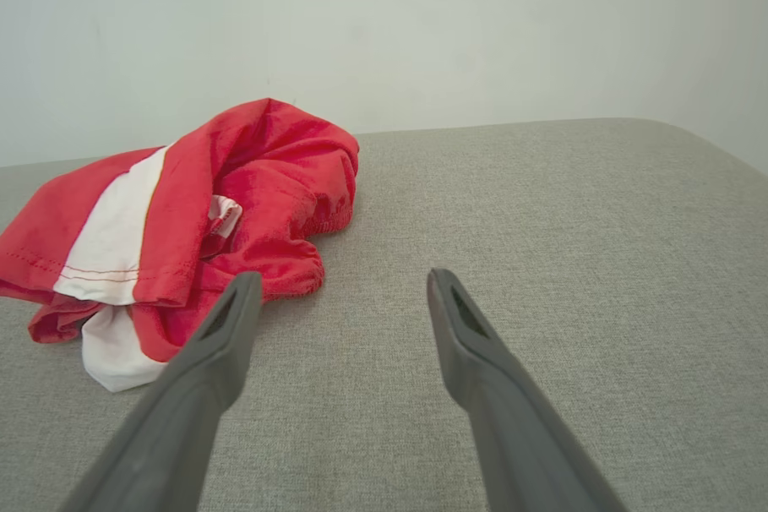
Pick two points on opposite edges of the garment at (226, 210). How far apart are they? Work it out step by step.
Real span ≈ 22.4 cm
Opposite edges: (32, 319), (354, 140)
Span in the image = √((354 - 32)² + (319 - 140)²) = 368 px
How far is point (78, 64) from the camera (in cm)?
62.3
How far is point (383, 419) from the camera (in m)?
0.197
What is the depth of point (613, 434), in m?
0.183
